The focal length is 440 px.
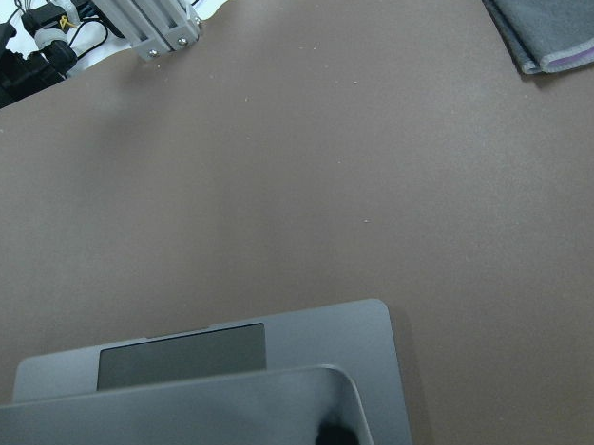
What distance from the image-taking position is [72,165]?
44.1cm

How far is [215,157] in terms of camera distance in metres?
0.384

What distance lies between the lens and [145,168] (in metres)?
0.406

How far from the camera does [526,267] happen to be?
0.881 feet

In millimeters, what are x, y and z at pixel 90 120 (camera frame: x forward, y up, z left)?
(458, 106, 214)

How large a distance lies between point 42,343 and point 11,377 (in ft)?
0.122

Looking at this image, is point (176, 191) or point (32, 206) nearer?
point (176, 191)

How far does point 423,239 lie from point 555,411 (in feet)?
0.400

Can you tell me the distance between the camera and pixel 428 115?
0.329 metres

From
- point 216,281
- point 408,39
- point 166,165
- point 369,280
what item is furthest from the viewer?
point 166,165

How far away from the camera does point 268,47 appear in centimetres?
41.0

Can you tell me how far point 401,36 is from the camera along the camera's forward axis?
0.364 m

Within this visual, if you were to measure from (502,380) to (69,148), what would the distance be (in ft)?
1.435

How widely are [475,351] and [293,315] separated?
0.116m

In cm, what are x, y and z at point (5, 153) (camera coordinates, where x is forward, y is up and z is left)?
(48.7, 7.7, 32.3)

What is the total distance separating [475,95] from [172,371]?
0.297m

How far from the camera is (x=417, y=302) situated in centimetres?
28.2

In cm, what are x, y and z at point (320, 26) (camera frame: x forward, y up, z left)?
(39.8, 17.9, -2.2)

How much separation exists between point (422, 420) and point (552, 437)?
0.068 m

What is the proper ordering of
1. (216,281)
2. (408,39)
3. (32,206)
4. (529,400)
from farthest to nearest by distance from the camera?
(32,206) → (408,39) → (216,281) → (529,400)

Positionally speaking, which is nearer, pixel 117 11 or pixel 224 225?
pixel 224 225

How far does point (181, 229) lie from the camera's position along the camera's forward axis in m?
0.367

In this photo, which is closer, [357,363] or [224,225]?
[357,363]
